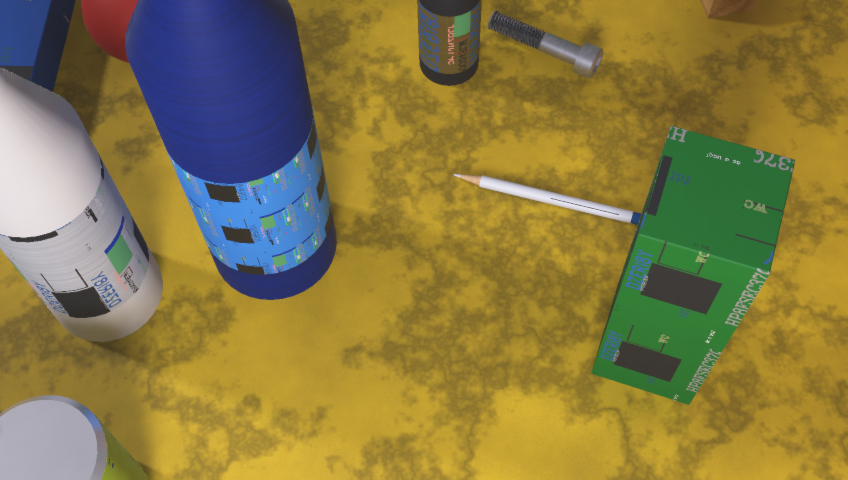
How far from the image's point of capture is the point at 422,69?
81.4cm

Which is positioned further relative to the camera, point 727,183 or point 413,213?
point 413,213

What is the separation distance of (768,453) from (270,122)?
377mm

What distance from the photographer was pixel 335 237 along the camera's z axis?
2.430ft

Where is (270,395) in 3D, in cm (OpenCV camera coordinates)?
(-10.1, 10.2, 69.7)

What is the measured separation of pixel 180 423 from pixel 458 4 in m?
0.34

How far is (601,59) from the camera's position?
0.81m

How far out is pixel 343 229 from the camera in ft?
2.48

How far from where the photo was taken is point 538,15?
843 millimetres

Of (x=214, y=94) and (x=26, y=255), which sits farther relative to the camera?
(x=26, y=255)

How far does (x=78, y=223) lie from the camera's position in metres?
0.59

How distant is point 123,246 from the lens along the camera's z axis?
2.133 ft

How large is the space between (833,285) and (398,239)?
0.30 m

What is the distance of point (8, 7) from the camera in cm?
80.5

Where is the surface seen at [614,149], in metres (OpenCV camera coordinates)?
(0.141, -0.067, 0.782)

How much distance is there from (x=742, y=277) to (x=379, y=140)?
1.106ft

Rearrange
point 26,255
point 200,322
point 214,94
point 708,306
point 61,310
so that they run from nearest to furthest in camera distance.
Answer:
point 214,94
point 708,306
point 26,255
point 61,310
point 200,322
